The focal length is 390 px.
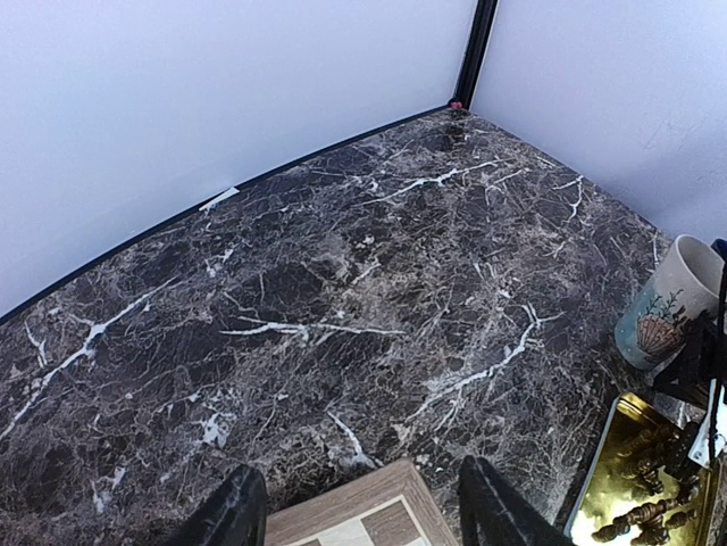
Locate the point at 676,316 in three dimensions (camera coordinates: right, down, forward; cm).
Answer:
(31.5, 4.1, 28.9)

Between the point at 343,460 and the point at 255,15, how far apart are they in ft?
1.52

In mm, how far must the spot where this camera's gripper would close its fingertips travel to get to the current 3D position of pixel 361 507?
168

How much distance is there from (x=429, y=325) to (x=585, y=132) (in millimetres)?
569

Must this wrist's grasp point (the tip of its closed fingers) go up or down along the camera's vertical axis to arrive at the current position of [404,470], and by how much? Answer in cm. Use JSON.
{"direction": "down", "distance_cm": 8.1}

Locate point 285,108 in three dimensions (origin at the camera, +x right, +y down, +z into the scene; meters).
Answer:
(-0.093, -0.226, 0.495)

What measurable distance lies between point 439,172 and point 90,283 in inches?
19.09

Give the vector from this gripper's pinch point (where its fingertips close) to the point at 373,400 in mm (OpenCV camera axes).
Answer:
(14, 52, 223)

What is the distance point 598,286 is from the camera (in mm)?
433

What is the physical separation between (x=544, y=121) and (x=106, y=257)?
0.80 m

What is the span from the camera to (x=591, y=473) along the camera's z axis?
0.890 ft

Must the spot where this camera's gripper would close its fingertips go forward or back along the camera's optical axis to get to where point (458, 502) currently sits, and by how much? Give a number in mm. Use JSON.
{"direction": "back", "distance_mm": 17}

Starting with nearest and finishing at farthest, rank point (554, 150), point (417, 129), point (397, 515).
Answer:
point (397, 515) → point (417, 129) → point (554, 150)

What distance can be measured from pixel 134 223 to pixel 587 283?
0.57 meters

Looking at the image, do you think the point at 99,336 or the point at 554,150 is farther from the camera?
the point at 554,150

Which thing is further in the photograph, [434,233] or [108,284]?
[434,233]

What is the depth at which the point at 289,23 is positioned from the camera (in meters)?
0.41

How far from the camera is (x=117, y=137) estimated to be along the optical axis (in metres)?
0.34

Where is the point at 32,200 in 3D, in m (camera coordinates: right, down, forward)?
(-0.333, -0.076, 0.303)

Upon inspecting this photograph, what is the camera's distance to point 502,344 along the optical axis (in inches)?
14.35

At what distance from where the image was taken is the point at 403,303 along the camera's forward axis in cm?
38.7

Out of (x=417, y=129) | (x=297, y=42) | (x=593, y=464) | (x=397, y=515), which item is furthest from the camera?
(x=417, y=129)

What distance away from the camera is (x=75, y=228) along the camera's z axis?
0.36 metres

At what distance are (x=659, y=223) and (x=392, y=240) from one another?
575 mm

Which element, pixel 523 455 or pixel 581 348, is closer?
pixel 523 455

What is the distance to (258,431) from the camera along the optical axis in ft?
0.94

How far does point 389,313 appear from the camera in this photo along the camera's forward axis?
1.238 feet
